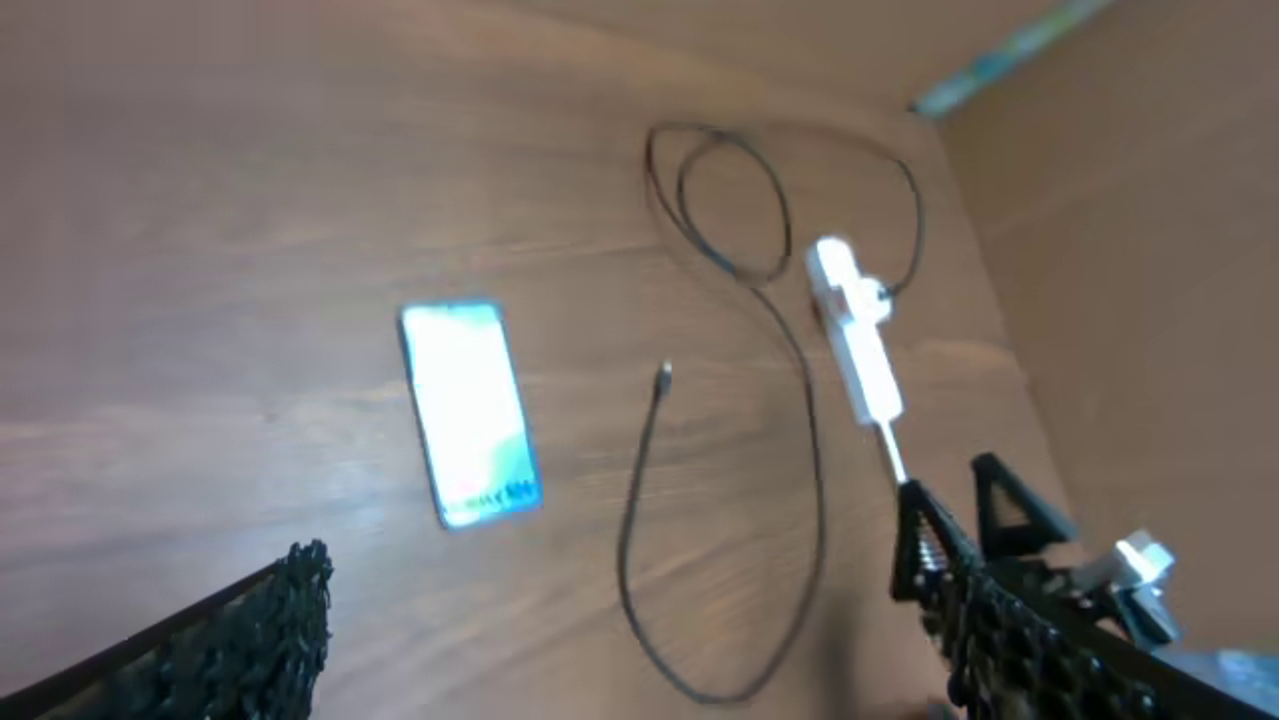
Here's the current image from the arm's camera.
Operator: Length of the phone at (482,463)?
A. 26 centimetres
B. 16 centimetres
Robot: B
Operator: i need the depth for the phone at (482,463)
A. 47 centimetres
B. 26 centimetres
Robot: A
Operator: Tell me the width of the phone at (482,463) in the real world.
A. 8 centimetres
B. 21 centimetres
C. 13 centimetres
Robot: A
